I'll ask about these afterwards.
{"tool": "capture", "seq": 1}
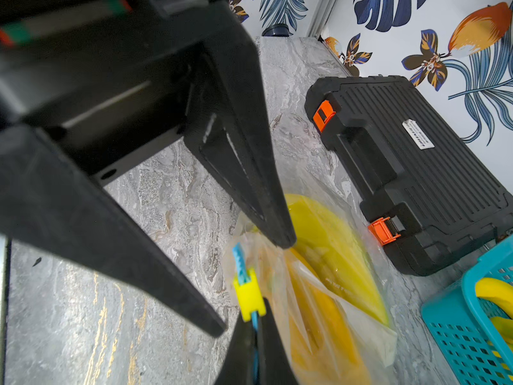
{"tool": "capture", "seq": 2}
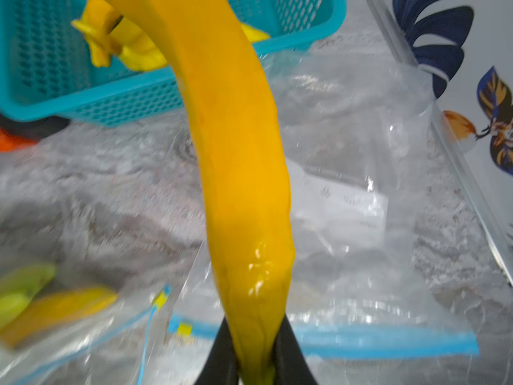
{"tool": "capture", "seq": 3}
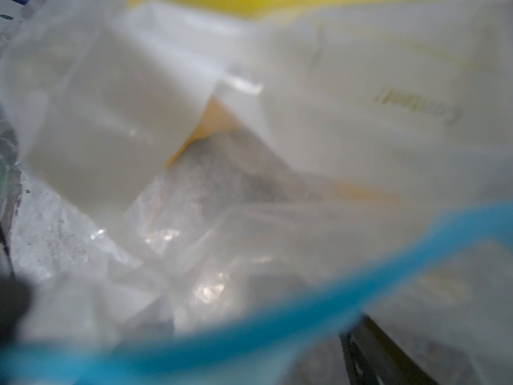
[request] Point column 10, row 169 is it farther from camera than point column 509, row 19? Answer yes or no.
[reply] Yes.
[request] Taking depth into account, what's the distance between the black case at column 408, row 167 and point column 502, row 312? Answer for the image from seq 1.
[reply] 28.1 centimeters.
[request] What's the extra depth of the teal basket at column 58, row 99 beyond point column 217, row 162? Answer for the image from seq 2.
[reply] 14.5 centimeters.
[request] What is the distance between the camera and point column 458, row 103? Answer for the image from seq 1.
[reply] 44.8 centimeters.
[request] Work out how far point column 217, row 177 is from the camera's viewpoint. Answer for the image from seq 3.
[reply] 15.1 centimeters.
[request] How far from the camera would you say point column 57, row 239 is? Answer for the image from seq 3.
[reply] 18.6 centimeters.
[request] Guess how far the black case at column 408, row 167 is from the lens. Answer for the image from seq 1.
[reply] 36.2 centimeters.
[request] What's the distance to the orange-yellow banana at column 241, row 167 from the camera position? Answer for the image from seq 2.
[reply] 6.5 centimeters.
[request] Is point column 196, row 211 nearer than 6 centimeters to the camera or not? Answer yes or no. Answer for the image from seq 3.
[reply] No.
